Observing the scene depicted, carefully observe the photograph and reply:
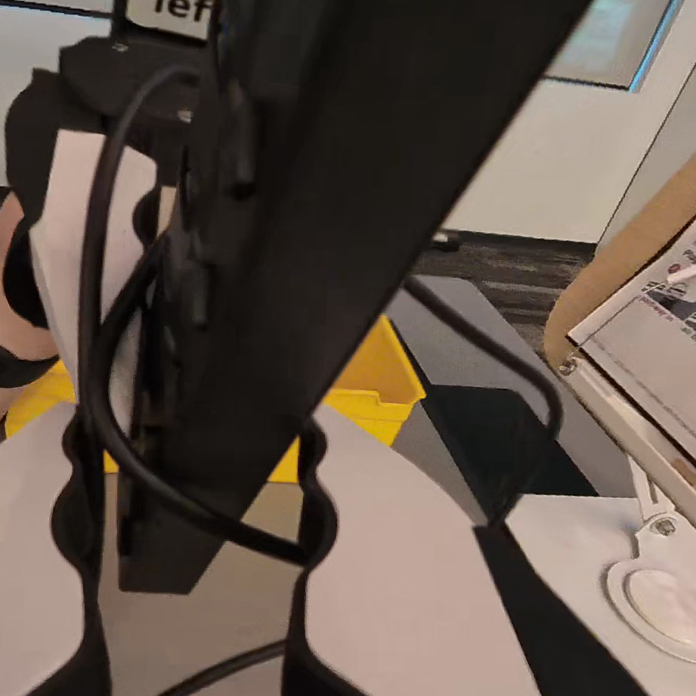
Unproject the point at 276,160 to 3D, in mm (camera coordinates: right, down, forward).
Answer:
(-8, -18, 63)

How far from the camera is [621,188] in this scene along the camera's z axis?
3.657 meters

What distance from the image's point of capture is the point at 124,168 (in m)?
0.154

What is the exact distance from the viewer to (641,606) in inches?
18.09

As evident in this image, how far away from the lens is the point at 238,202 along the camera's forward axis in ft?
0.236

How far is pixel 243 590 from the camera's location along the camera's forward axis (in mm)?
381

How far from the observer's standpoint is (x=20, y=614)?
0.066 metres

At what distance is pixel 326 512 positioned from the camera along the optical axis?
9.6 cm

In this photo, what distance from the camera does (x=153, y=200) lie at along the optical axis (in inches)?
6.00

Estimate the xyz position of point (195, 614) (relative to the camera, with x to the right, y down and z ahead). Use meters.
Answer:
(-0.097, 0.169, 0.354)

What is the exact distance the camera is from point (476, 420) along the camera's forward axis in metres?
0.637
